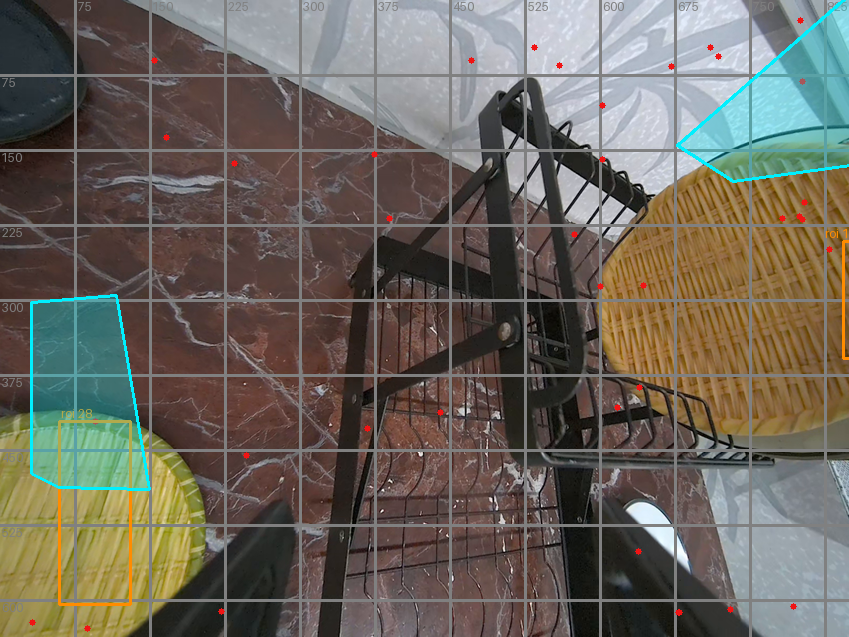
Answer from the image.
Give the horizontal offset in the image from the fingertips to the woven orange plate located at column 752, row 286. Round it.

right by 21 cm

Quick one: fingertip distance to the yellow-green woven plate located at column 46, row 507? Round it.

29 cm

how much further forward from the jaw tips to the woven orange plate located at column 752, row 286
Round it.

16 cm

